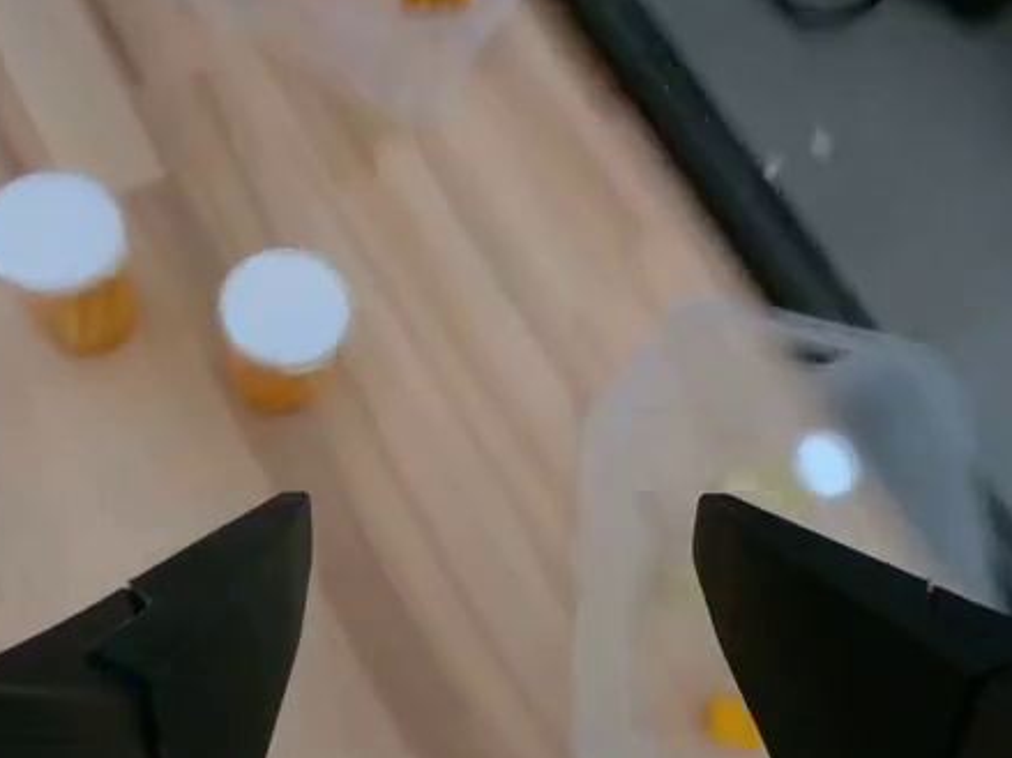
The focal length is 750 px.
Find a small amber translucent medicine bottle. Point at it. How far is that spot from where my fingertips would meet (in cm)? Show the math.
Where the fingertips would meet: pixel (514, 520), depth ≈ 10.9 cm
Small amber translucent medicine bottle: pixel (49, 238), depth ≈ 24.5 cm
Forward = object depth − fingertip depth = 24.5 − 10.9 = 13.6 cm
Right of the fingertips ≈ -14.0 cm
Down from the fingertips ≈ -6.9 cm
Straight-line distance = √(forward² + right² + down²) = √(13.6² + (-14.0)² + (-6.9)²) = 20.7 cm
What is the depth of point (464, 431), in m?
0.34
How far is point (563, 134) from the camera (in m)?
0.41
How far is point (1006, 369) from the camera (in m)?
1.60
